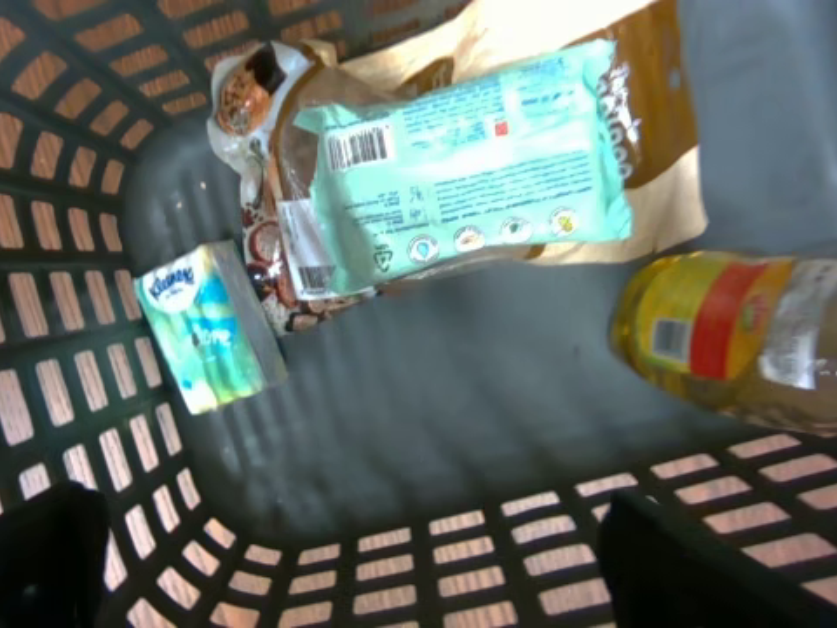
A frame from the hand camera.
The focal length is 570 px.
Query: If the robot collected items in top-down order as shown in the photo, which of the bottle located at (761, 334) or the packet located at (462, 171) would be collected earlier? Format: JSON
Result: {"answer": "the packet"}
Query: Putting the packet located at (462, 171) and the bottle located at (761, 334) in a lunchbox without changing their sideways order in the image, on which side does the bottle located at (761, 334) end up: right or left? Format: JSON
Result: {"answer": "right"}
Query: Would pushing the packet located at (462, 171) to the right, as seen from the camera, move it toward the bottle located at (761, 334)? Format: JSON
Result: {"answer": "yes"}
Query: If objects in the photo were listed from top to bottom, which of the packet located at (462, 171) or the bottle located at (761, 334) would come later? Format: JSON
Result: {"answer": "the bottle"}
